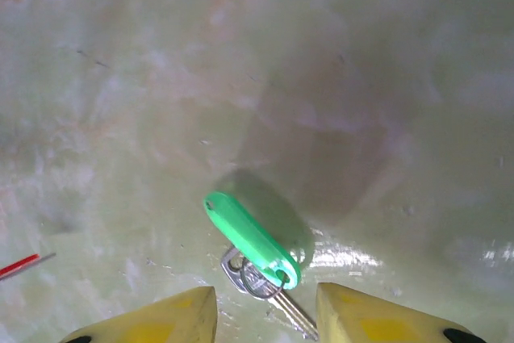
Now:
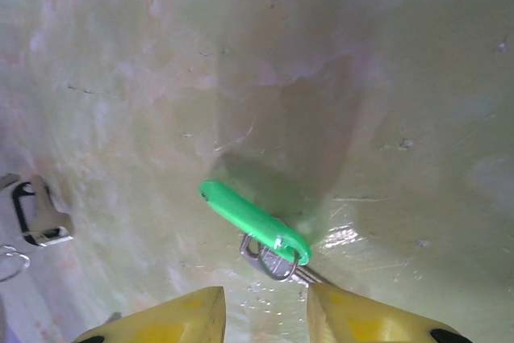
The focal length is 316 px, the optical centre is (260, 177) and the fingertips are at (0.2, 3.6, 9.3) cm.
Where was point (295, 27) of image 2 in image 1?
[348, 88]
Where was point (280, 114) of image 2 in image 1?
[308, 153]
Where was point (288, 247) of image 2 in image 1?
[279, 270]
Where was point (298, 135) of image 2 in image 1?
[317, 175]
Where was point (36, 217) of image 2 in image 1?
out of view
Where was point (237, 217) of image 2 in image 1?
[239, 232]
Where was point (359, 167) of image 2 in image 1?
[363, 217]
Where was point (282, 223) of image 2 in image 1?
[282, 248]
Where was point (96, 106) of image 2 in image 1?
[106, 80]
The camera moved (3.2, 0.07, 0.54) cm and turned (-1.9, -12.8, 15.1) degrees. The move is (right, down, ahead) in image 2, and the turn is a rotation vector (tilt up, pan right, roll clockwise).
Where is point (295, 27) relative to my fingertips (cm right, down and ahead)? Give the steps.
Same point in image 1: (348, 88)
Lens distortion: small
Corrected for the turn = (348, 88) rotated by (1.9, 12.8, -15.1) degrees = (400, 37)
Disparity in x = 400 - 295 = 105 px
Pixels from centre = 400 - 260 = 140 px
Depth = (focal length * move right - pixels from centre * move ahead) / disparity = (316 * 3.2 - 140 * 0.54) / 105 = (1011.2 - 75.6) / 105 = 935.6 / 105 = 8.9 cm
Right of the camera = (x - centre x) * depth / focal length = (295 - 260) * 8.9 / 316 = 1.0 cm
Down from the camera = (y - centre y) * depth / focal length = (27 - 177) * 8.9 / 316 = -4.2 cm
Offset = (right, down, depth) - fingertips = (1.0, -4.2, 8.9) - (0.2, 3.6, 9.3) = (0.8, -7.8, -0.4) cm
Would the fingertips close on that exact spot? no
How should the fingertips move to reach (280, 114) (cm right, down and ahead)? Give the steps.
Same point in image 1: (308, 153)
Lens distortion: small
Corrected for the turn = (308, 153) rotated by (1.9, 12.8, -15.1) degrees = (373, 119)
Disparity in x = 373 - 280 = 93 px
Pixels from centre = 373 - 260 = 113 px
Depth = (focal length * move right - pixels from centre * move ahead) / disparity = (316 * 3.2 - 113 * 0.54) / 93 = (1011.2 - 61.02) / 93 = 950.18 / 93 = 10.2 cm
Right of the camera = (x - centre x) * depth / focal length = (280 - 260) * 10.2 / 316 = 0.6 cm
Down from the camera = (y - centre y) * depth / focal length = (114 - 177) * 10.2 / 316 = -2.0 cm
Offset = (right, down, depth) - fingertips = (0.6, -2.0, 10.2) - (0.2, 3.6, 9.3) = (0.4, -5.6, 0.9) cm
Would the fingertips close on that exact spot? no
